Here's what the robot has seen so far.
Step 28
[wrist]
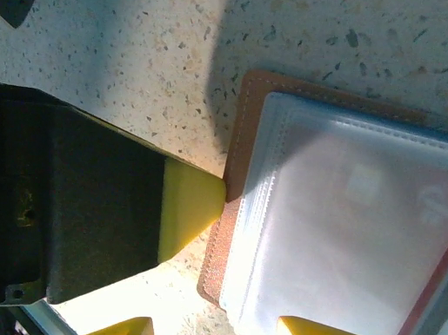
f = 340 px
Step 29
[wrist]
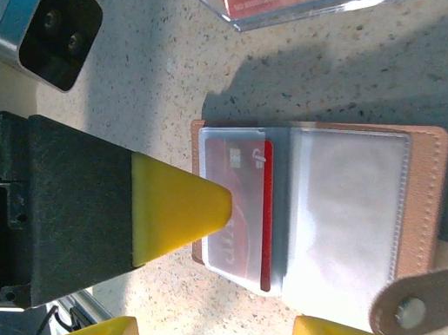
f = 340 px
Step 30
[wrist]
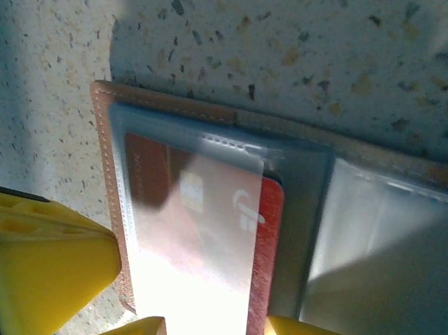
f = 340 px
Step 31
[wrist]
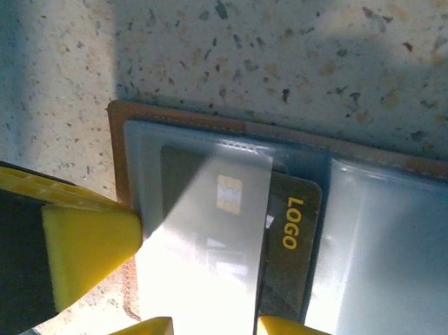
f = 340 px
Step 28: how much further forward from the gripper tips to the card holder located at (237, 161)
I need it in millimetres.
59
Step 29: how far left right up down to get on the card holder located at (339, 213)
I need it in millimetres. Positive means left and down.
-57, -2
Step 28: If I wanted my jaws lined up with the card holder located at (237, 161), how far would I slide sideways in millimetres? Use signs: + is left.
-9
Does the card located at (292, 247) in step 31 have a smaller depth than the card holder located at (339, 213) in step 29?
yep
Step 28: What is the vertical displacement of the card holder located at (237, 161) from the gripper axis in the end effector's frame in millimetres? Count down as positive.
-30
